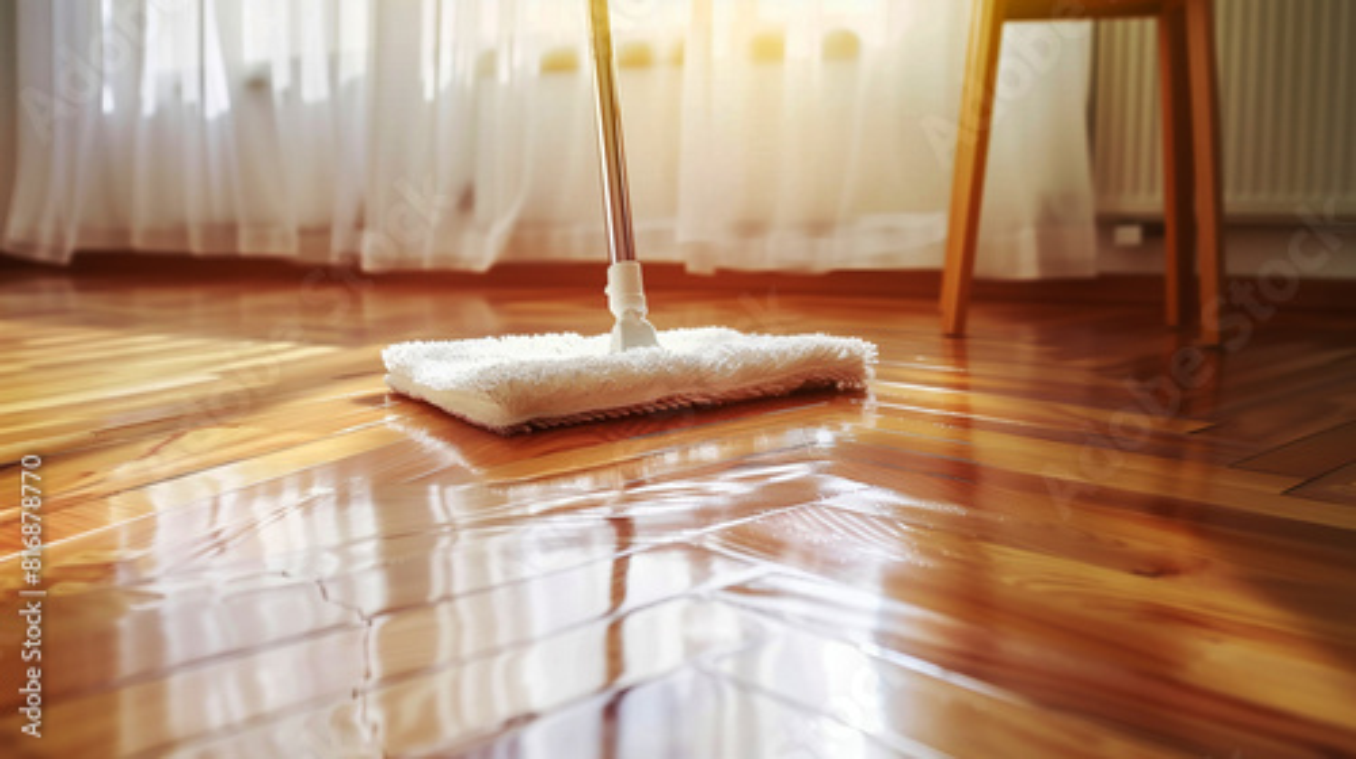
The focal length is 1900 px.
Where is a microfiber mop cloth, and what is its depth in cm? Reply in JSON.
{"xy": [616, 378], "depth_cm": 153.5}
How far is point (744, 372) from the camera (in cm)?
160.8
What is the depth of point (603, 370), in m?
1.537
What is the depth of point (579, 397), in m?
1.517
